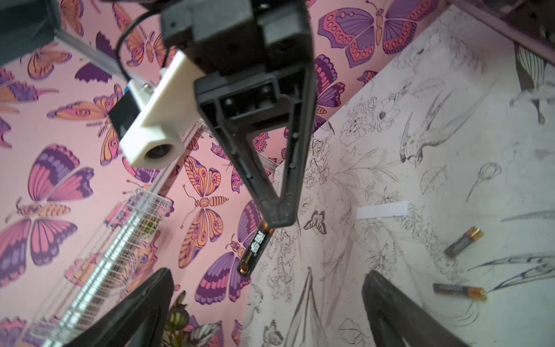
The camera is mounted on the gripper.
fingertip-to-battery at x=255, y=249 distance:
20 millimetres
